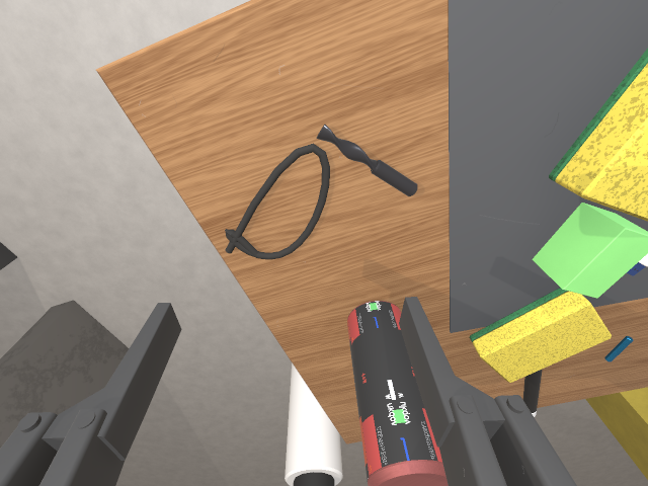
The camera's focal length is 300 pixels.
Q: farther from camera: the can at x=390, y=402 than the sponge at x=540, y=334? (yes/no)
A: no
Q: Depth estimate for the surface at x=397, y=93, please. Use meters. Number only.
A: 0.181
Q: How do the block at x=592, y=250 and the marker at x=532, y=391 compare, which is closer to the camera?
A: block
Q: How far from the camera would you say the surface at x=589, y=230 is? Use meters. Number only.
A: 0.215
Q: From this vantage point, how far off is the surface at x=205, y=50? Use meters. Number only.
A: 0.165
